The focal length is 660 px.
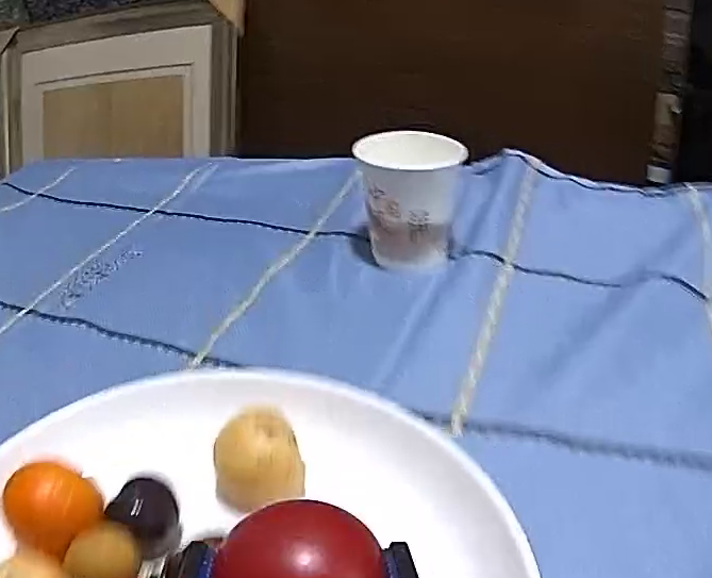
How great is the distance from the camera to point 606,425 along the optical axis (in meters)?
0.323

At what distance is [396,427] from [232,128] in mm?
1143

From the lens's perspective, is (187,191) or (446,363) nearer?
(446,363)

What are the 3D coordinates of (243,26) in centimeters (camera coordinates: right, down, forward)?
(-22.1, -55.3, 127.5)

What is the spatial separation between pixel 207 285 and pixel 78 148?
3.711ft

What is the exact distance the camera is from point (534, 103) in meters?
1.192

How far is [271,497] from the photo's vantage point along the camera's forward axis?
0.260 metres

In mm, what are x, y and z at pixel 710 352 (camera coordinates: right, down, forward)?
(226, 32, 373)

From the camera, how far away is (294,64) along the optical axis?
4.204 ft

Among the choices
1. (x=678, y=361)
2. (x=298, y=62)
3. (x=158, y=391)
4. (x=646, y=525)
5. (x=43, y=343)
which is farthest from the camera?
(x=298, y=62)

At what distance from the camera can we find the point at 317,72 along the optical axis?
127.8cm

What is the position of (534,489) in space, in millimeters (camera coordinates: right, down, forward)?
(86, 91, 291)

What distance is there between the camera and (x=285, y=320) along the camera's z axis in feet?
1.358

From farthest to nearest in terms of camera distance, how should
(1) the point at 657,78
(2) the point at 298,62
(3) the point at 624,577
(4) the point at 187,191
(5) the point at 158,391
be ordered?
1. (2) the point at 298,62
2. (1) the point at 657,78
3. (4) the point at 187,191
4. (5) the point at 158,391
5. (3) the point at 624,577

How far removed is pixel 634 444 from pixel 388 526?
14.2 centimetres

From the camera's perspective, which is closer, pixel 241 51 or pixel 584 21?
pixel 584 21

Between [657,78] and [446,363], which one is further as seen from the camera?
[657,78]

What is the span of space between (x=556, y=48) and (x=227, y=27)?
636 millimetres

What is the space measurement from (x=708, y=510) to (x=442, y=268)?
0.246 metres

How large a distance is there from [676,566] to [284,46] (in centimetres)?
122.8

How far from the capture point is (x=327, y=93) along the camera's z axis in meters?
1.287

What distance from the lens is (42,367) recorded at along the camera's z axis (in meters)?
0.377

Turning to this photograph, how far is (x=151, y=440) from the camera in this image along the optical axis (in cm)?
29.5
